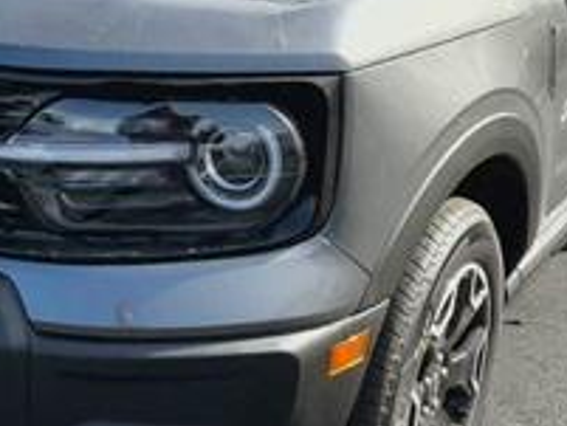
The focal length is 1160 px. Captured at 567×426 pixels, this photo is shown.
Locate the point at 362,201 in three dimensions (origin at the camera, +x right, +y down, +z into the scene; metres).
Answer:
(0.14, -0.02, 2.15)

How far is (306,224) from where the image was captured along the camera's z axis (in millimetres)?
2084

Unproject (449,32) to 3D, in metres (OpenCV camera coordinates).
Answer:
(0.35, -0.38, 2.51)

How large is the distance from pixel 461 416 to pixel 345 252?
3.20 feet

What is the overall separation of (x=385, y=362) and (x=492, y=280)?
668 millimetres

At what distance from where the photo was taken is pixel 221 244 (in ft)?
6.62

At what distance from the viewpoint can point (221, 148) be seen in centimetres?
201

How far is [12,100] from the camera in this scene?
193 cm

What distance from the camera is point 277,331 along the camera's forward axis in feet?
6.54

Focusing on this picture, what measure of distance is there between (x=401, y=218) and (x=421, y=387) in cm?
55

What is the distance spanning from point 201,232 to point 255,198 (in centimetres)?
11

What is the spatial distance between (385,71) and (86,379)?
2.63ft

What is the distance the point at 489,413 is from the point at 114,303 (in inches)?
78.9

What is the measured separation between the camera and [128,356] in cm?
189

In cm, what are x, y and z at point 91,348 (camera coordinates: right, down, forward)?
(-32, 22, 189)

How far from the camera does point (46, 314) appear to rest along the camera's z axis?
1898mm

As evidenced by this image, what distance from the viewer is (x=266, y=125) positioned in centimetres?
202

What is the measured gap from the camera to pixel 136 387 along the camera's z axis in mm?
1904
